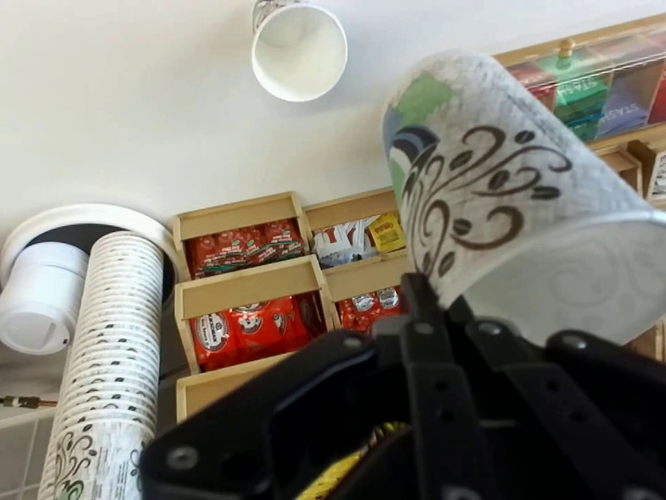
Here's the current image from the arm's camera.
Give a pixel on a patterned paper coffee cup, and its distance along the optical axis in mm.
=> 475,153, 154 mm
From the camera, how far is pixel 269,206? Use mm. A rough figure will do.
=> 678 mm.
